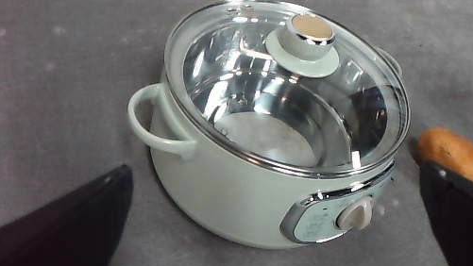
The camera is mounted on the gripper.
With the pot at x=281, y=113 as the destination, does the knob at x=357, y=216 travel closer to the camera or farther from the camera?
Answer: Farther
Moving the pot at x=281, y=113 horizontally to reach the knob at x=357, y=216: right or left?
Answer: Right
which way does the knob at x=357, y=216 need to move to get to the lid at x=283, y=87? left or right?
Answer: Left
